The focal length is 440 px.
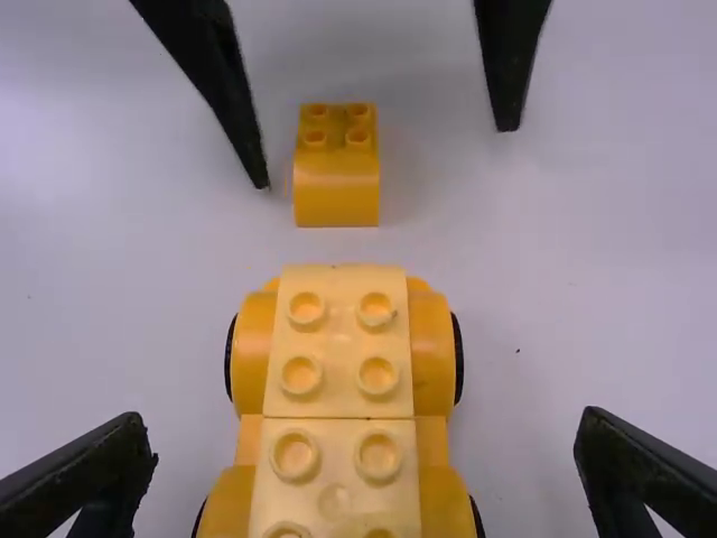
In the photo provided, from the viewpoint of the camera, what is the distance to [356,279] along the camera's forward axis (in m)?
0.109

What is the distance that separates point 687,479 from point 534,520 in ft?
0.194

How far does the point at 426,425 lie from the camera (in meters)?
0.105

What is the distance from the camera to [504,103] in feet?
0.526

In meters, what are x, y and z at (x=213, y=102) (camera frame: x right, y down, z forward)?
(-0.048, -0.057, 0.144)

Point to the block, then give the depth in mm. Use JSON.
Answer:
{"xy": [337, 191], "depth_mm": 159}

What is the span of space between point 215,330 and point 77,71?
0.611ft

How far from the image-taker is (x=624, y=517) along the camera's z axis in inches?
3.15

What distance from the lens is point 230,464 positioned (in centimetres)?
12.0

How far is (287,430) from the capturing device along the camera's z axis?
3.35 inches

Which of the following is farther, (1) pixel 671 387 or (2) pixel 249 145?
(2) pixel 249 145

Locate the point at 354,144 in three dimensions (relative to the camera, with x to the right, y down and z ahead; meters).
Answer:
(-0.002, -0.047, 0.160)

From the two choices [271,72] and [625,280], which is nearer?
[625,280]

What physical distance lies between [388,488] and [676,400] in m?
0.100

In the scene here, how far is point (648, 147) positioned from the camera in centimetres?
19.2

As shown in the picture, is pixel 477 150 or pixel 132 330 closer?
pixel 132 330

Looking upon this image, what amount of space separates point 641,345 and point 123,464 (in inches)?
5.79

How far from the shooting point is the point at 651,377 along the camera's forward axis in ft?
0.436
